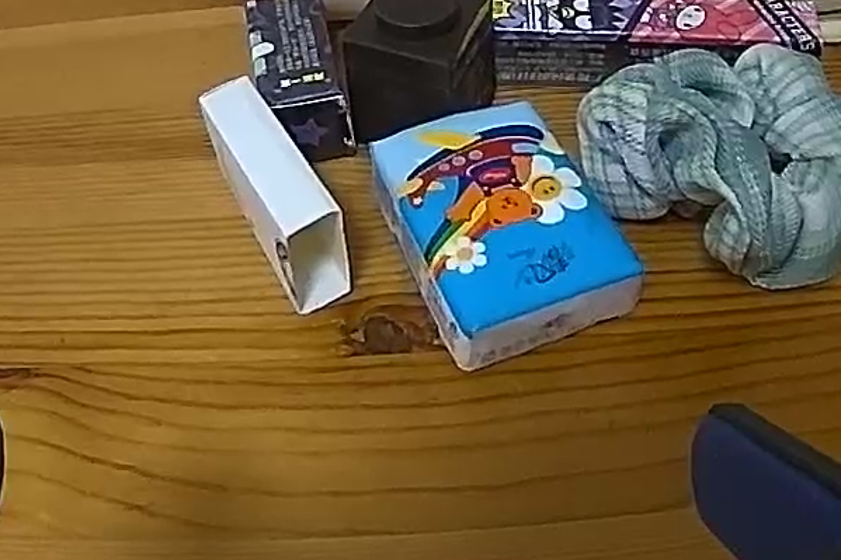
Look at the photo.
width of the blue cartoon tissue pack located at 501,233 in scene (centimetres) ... 4.8
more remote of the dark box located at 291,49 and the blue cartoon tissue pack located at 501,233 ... dark box
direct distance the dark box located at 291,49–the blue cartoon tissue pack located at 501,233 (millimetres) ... 91
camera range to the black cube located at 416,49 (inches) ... 10.8
